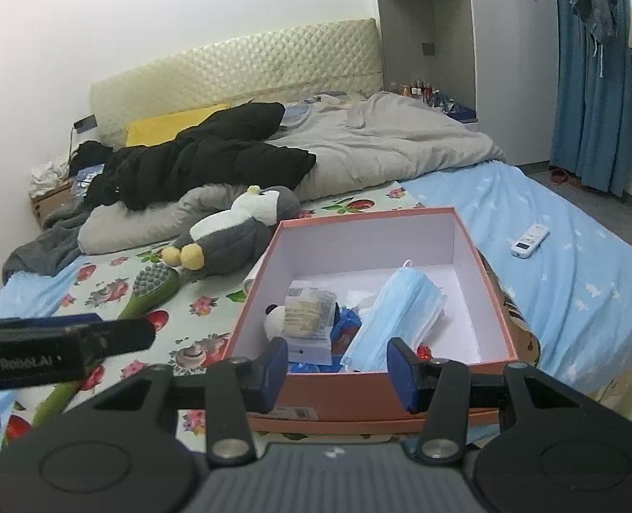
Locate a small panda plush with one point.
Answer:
(273,322)

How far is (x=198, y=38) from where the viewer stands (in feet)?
5.881

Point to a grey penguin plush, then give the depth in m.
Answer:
[235, 234], 0.679 m

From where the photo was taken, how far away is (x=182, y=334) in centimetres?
59.7

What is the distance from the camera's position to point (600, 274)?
0.511 metres

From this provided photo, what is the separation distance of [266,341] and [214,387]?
417mm

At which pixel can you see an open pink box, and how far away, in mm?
(490, 295), 390 mm

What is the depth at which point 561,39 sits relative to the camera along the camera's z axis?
1584mm

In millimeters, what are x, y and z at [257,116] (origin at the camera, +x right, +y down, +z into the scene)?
(-199, -470, 1131)

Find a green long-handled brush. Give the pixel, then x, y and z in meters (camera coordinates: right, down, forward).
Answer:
(148, 289), at (-0.337, 0.066, 0.661)

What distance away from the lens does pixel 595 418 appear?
0.056 m

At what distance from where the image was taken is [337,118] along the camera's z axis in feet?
4.187

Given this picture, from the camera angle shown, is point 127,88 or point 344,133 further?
point 127,88

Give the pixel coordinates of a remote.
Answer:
(529, 239)

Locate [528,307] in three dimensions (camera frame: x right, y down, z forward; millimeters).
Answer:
(337, 80, 494)

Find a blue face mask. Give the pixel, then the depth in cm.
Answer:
[401, 313], 45.2 cm

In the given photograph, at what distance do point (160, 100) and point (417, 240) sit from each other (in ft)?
6.290

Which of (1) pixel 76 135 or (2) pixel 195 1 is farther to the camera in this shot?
(1) pixel 76 135

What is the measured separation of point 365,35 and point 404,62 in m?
0.322

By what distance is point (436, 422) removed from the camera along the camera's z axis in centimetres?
6.8

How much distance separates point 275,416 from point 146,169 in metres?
0.821

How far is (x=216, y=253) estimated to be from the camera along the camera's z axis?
0.648m

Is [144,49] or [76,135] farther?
[76,135]
